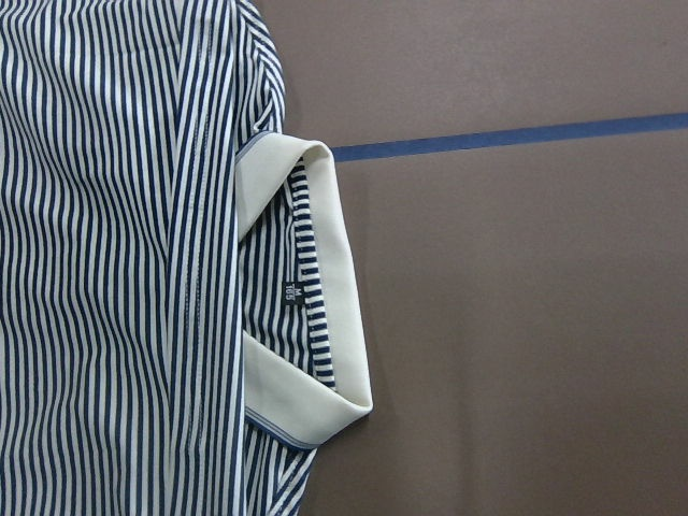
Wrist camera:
Tell me how far it is between the spot at pixel (579, 105) and the spot at pixel (362, 375). In cm, please. Roughly is fine. Write numbers in words.
twenty-one centimetres
Estimate the true distance between the spot at pixel (233, 235) and the spot at pixel (169, 51). In cm, please. Roughly is fine. Write numbers in words.
fourteen centimetres
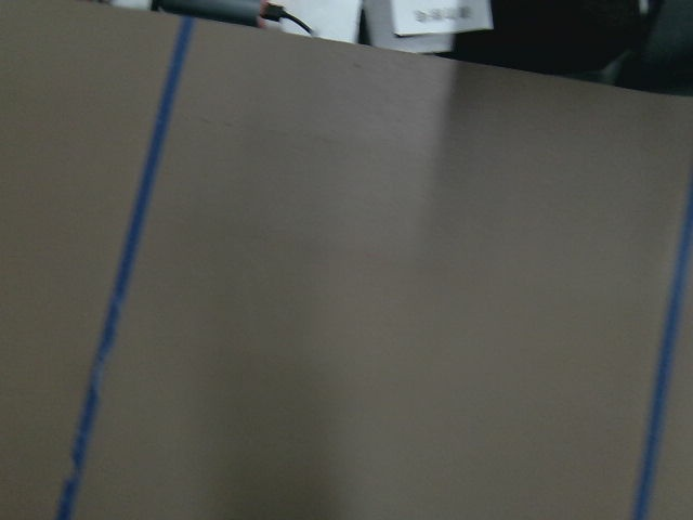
Tell me how far it is between the spot at pixel (668, 274) and the spot at pixel (89, 145). In cm, please. Roughly is fine. Write numbers in words.
forty-four centimetres
Estimate the true distance between the spot at pixel (458, 274) and the spot at pixel (41, 53). In cm, please. Roughly is fine. Write numbers in words.
thirty-six centimetres
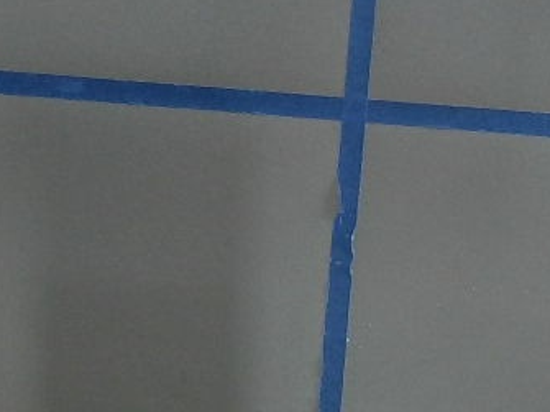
Tell me how far it is between the spot at pixel (499, 27) and the spot at pixel (437, 288). In cm, please. Roughly is fine. Write numbers in words.
eleven centimetres
Estimate the true distance between the spot at pixel (74, 227) and the spot at pixel (155, 283). In cm, please. Roughly is fine. Write numbers in words.
four centimetres
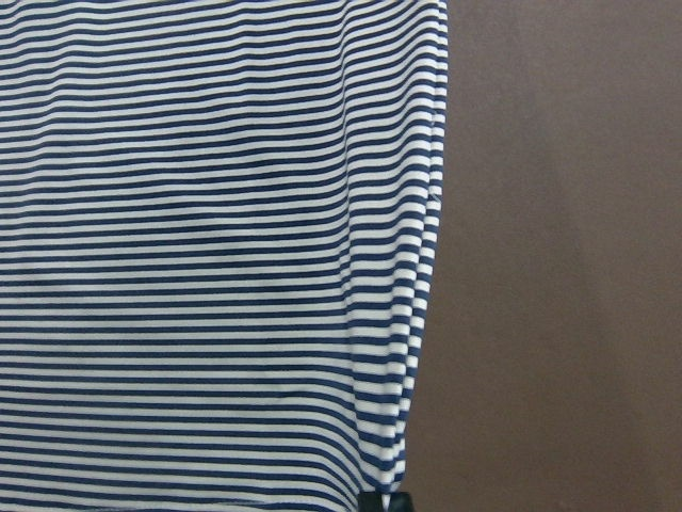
Tell me how far it is between the spot at pixel (279, 313) and the spot at pixel (311, 50). In cm, please. Roughly is fine. Write numbers in words.
thirteen centimetres
Estimate the true distance between the spot at pixel (340, 265) and the spot at pixel (611, 197). In cm, please. Roughly is fine. Write numbers in words.
thirteen centimetres
